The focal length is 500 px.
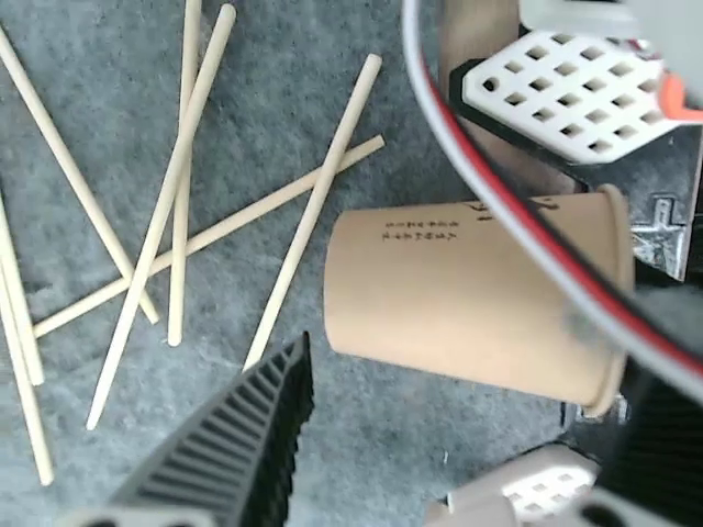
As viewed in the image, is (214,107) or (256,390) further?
(214,107)

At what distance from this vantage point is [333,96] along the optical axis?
6.66 inches

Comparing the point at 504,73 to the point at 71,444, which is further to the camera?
the point at 71,444

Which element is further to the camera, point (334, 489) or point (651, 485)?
point (334, 489)

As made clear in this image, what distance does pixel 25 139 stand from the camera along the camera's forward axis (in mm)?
179

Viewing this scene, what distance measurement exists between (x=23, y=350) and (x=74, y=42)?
0.132m

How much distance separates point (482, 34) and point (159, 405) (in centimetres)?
19.9

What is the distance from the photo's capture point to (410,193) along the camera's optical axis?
7.16 inches

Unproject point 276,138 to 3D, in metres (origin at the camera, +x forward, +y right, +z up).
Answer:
(0.176, -0.023, 0.043)

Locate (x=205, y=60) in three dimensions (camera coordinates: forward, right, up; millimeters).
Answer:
(166, -45, 66)

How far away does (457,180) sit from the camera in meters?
0.179

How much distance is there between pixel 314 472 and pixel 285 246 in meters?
0.110

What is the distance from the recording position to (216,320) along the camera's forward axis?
0.207 meters

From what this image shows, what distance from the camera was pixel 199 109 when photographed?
172mm

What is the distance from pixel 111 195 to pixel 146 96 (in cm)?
4.0

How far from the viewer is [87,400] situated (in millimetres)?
228

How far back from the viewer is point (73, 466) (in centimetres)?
24.5

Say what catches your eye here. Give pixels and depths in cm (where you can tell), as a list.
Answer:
- brown paper cup (473, 296)
- chopsticks (175, 209): 18.8 cm
